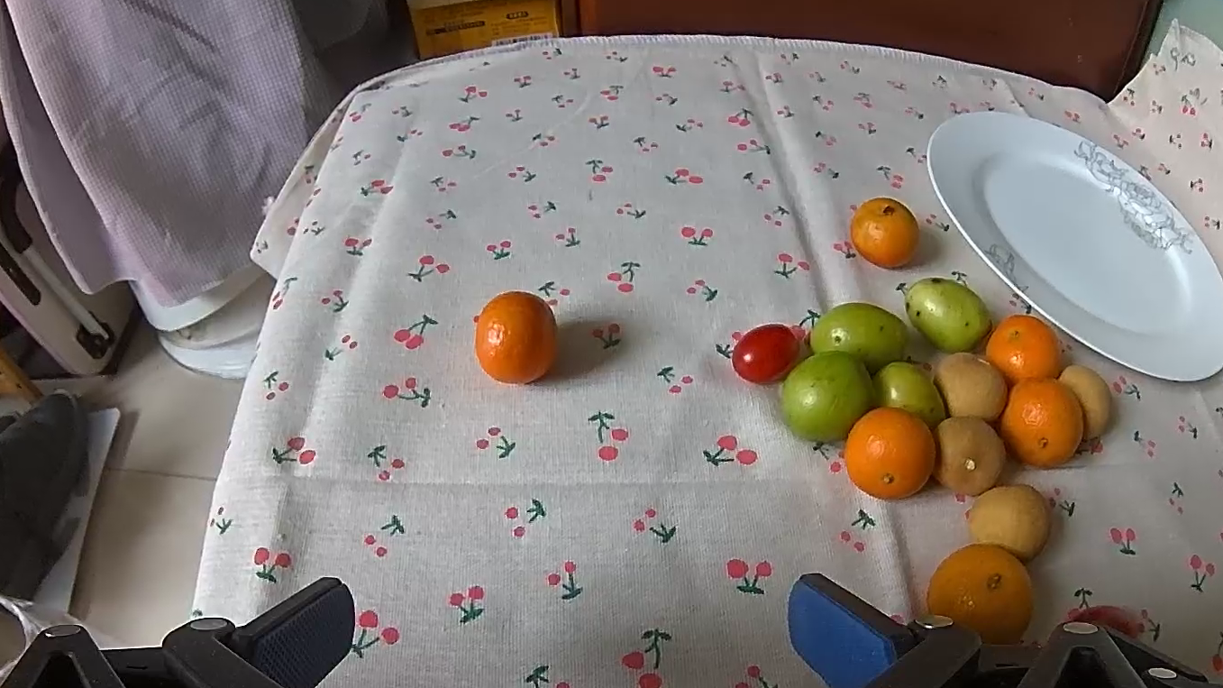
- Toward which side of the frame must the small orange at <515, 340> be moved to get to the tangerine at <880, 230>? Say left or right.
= right
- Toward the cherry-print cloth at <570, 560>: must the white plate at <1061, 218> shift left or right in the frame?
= left
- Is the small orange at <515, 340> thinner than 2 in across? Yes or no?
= Yes.
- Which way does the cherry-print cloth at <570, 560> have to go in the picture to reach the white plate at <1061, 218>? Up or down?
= up
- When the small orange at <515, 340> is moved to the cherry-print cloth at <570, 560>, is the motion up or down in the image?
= down
